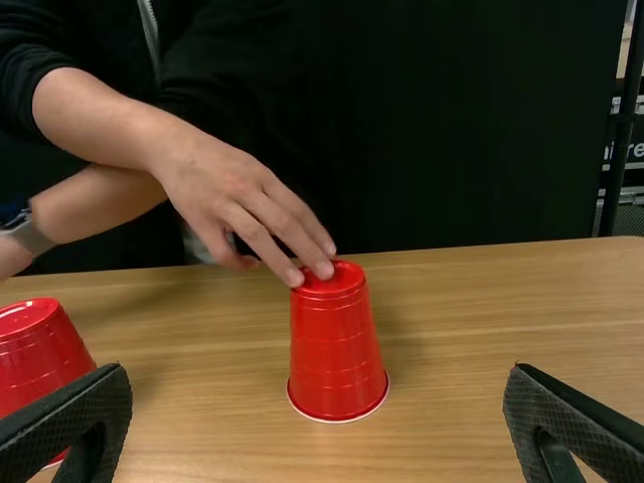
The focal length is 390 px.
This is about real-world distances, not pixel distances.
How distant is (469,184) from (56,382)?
0.862m

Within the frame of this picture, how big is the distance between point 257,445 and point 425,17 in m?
0.808

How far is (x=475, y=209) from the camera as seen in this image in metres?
0.937

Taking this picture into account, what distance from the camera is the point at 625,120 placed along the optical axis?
984 millimetres

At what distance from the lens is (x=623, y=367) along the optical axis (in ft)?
1.151

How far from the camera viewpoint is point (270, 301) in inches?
20.70

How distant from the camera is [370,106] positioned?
79.6cm

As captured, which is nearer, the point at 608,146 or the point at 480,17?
the point at 480,17

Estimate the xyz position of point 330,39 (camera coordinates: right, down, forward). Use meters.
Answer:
(0.027, -0.368, 0.701)

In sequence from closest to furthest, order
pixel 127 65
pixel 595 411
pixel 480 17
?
pixel 595 411 → pixel 127 65 → pixel 480 17

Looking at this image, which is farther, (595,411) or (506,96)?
(506,96)

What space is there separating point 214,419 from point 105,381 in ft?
0.949

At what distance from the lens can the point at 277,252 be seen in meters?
0.304

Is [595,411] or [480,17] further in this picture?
[480,17]

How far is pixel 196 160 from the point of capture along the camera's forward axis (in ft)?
1.055

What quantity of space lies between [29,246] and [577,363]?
0.572 metres

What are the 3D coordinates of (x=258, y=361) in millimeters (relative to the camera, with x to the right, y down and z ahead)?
(-60, 125, 410)

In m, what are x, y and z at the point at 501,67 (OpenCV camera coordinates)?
(0.401, -0.378, 0.833)

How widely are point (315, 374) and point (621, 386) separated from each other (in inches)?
10.34

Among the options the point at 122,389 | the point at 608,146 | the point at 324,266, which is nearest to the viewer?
the point at 122,389

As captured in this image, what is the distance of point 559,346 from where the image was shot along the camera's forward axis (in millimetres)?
385

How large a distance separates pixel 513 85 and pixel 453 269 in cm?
53.5

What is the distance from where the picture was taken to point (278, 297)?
0.536 meters
